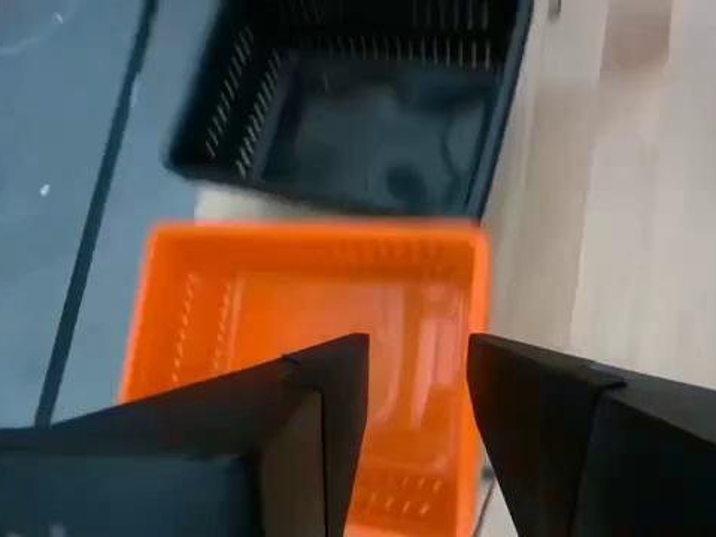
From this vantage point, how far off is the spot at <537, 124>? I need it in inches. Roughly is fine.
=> about 15 in
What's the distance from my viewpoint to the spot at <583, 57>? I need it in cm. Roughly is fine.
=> about 38 cm
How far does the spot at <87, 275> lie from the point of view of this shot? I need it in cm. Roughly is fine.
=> about 155 cm
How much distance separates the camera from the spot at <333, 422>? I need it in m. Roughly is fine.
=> about 0.06 m
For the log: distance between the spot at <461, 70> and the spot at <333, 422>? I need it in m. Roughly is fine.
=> about 0.41 m
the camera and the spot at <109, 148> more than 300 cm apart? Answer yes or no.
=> no
